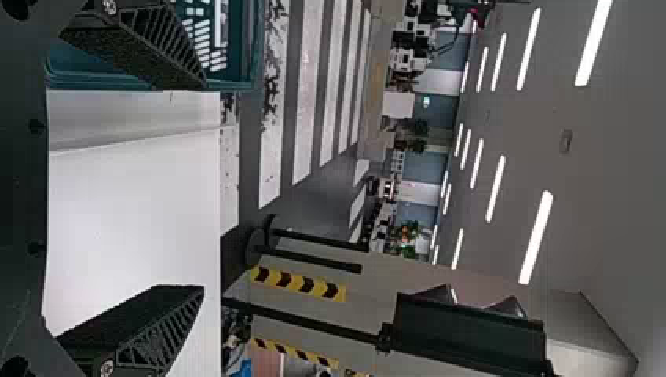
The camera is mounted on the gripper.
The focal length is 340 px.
Between pixel (250,24) and pixel (607,354), what's the distance?
A: 9.3 ft B: 17.9 ft C: 4.8 ft
Answer: A: 9.3 ft
Please estimate how far pixel (504,151) lies from pixel (635,319).
A: 28.4 ft B: 14.0 ft
Answer: B: 14.0 ft
Where along the depth axis is pixel (504,151), counting from the camera?
A: 32.2 ft B: 19.9 ft C: 84.1 ft D: 52.0 ft
Answer: B: 19.9 ft
how much further is pixel (635,319) than pixel (250,24) from the cam
A: 3.2 ft B: 18.6 ft C: 5.8 ft D: 10.4 ft
Answer: C: 5.8 ft
is pixel (638,225) further away than 18 ft from cam
A: Yes B: No
Answer: B: No
